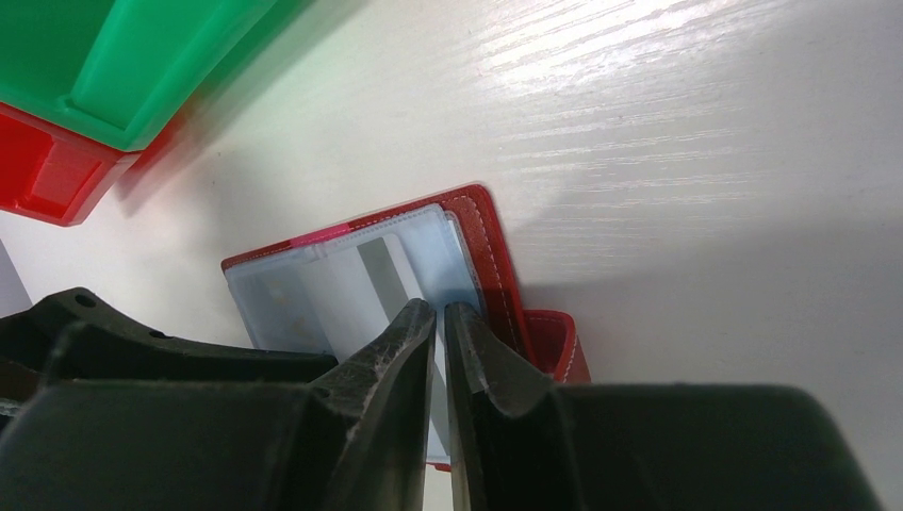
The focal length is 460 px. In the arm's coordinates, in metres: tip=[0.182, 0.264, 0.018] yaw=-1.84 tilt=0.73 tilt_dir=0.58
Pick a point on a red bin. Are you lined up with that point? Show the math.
Red bin: at (43, 170)
Where the gripper would land if lowered straight down: (447, 304)
Offset right in the image ≈ -0.204 m
Offset up in the image ≈ 0.024 m
Image right, in the arm's axes = (cos(yaw), sin(yaw)) = (cos(-1.84), sin(-1.84)) = (-0.266, -0.964)
Image up, in the arm's axes = (-sin(yaw), cos(yaw)) = (0.964, -0.266)
Move = offset right * image right + offset up * image up = -0.204 * (-0.266, -0.964) + 0.024 * (0.964, -0.266) = (0.077, 0.190) m
Target = tip + move = (0.182, 0.264) + (0.077, 0.190) = (0.259, 0.454) m
Length of the move = sqrt(0.077^2 + 0.190^2) = 0.205 m
Lined up (within 0.02 m)? 0.205 >= 0.02, so no
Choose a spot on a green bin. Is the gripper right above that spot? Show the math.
Green bin: at (160, 64)
Where the gripper would land if lowered straight down: (447, 304)
Offset right in the image ≈ -0.092 m
Offset up in the image ≈ 0.072 m
Image right, in the arm's axes = (cos(yaw), sin(yaw)) = (cos(-1.84), sin(-1.84)) = (-0.266, -0.964)
Image up, in the arm's axes = (-sin(yaw), cos(yaw)) = (0.964, -0.266)
Move = offset right * image right + offset up * image up = -0.092 * (-0.266, -0.964) + 0.072 * (0.964, -0.266) = (0.094, 0.070) m
Target = tip + move = (0.182, 0.264) + (0.094, 0.070) = (0.276, 0.334) m
Length of the move = sqrt(0.094^2 + 0.070^2) = 0.117 m
Lined up (within 0.02 m)? 0.117 >= 0.02, so no
